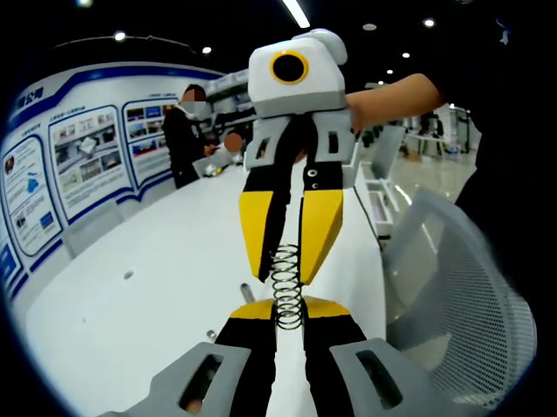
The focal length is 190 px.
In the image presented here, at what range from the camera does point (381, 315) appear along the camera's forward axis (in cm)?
21.6

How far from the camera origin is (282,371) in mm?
169

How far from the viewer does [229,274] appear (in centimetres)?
35.9

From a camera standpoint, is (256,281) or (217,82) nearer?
(256,281)

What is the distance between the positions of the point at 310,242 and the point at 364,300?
246mm

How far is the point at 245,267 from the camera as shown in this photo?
373mm

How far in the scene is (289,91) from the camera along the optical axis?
12.0 cm

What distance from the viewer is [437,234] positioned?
0.212 meters

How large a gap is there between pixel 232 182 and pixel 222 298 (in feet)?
2.788

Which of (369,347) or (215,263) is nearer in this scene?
(369,347)

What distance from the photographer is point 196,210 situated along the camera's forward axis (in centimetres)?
73.8

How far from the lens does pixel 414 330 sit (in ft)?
0.585

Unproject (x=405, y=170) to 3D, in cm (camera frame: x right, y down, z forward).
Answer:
(260.7, -79.7, 314.3)

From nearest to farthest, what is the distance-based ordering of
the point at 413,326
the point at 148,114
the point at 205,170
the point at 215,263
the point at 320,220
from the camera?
the point at 320,220 → the point at 413,326 → the point at 215,263 → the point at 205,170 → the point at 148,114

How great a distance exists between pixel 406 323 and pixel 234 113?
2694 millimetres

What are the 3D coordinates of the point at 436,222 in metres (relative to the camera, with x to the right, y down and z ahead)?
(0.254, 0.021, 0.218)

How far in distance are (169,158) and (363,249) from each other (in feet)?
8.490
